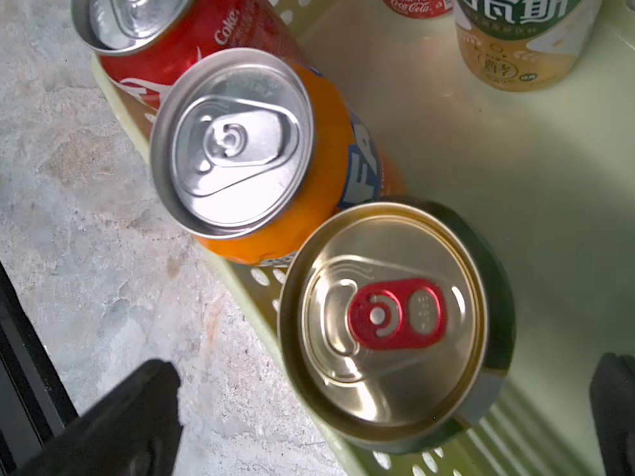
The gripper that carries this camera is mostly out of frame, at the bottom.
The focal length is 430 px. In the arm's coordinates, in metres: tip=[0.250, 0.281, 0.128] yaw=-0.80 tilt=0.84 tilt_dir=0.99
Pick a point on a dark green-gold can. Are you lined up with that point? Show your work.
Dark green-gold can: pixel (387, 320)
Going straight down, the gripper lands at: (407, 445)
Offset right in the picture ≈ -0.004 m
Offset up in the picture ≈ 0.026 m
Picture right, in the arm's axes = (cos(yaw), sin(yaw)) = (cos(-0.80), sin(-0.80)) = (0.697, -0.717)
Picture up, in the arm's axes = (-sin(yaw), cos(yaw)) = (0.717, 0.697)
Move = offset right * picture right + offset up * picture up = -0.004 * (0.697, -0.717) + 0.026 * (0.717, 0.697) = (0.016, 0.021) m
Target = tip + move = (0.250, 0.281) + (0.016, 0.021) = (0.266, 0.302) m
Distance to move = sqrt(0.016^2 + 0.021^2) = 0.026 m
Lined up (within 0.02 m)? 0.026 >= 0.02, so no
